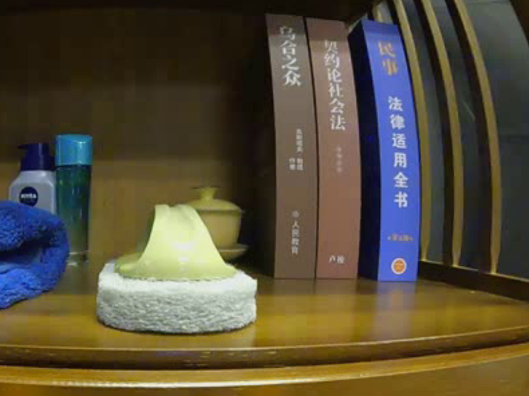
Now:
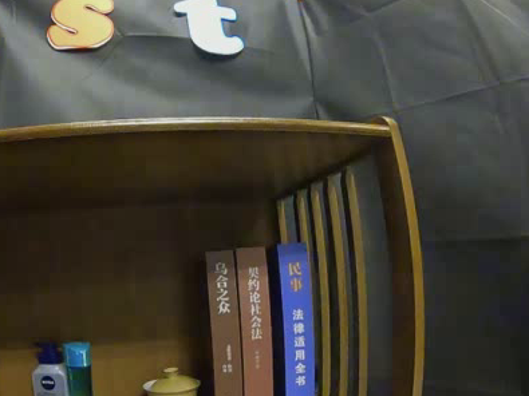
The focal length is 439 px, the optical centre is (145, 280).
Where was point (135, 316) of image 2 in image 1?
[160, 129]
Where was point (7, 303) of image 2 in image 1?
out of view
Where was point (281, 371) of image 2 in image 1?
[374, 182]
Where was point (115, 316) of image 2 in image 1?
[133, 127]
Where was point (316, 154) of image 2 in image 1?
out of view
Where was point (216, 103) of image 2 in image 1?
out of view
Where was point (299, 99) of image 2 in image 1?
out of view
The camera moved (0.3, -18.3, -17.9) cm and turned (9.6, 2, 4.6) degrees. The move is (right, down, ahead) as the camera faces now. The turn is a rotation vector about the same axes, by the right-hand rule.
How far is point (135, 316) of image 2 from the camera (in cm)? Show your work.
Same point in image 1: (160, 129)
Lens distortion: too large to triangulate
Depth by eye ≈ 68.5 cm
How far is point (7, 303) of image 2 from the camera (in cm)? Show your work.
Same point in image 1: out of view, so can't triangulate
Depth by eye ≈ 67.1 cm
